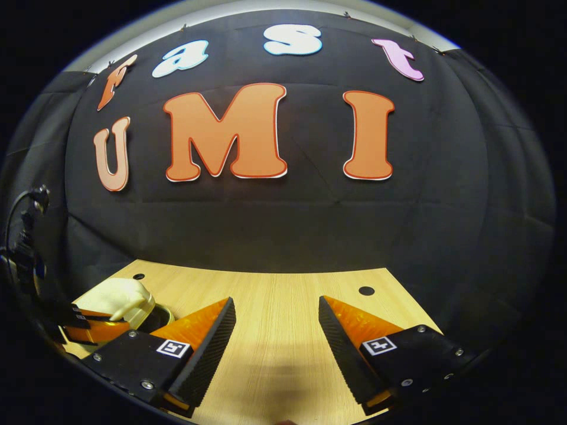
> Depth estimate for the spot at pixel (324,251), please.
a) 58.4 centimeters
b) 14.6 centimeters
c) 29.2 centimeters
a
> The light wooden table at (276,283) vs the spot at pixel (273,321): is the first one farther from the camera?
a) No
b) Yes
b
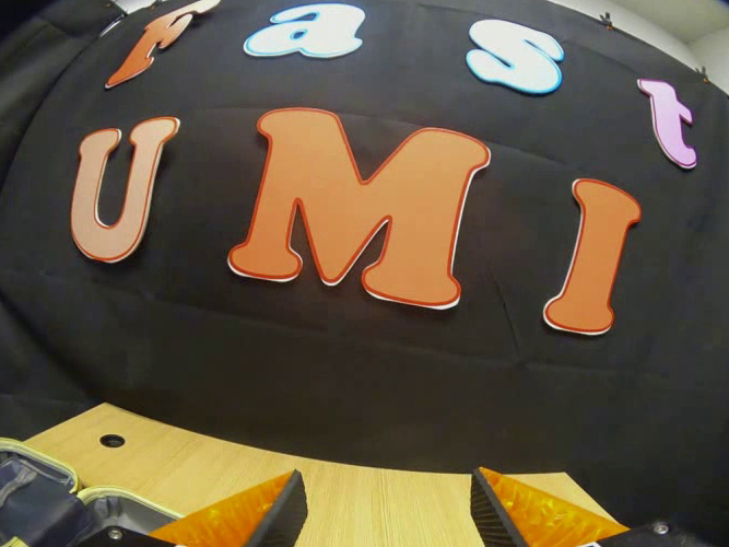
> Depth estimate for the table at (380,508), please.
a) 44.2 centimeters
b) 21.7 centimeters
a
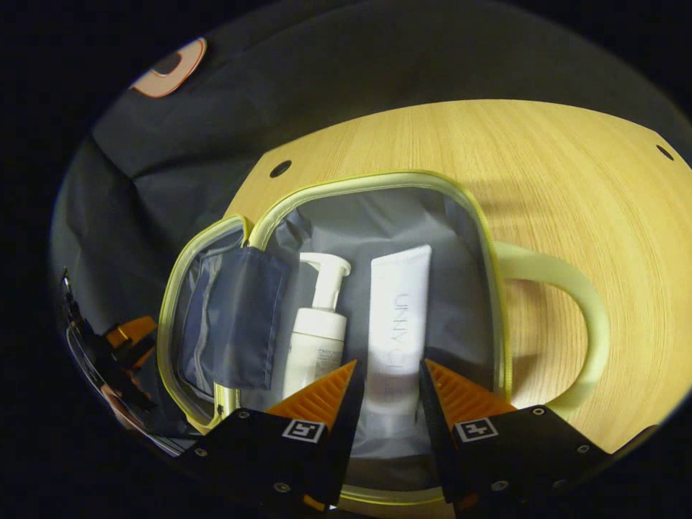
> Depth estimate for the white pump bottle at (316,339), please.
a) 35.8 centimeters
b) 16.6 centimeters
b
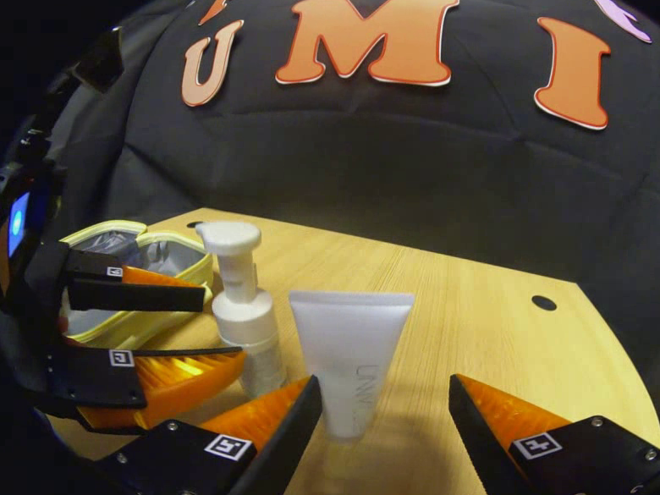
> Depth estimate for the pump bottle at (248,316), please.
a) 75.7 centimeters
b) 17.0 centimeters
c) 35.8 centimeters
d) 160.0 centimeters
b
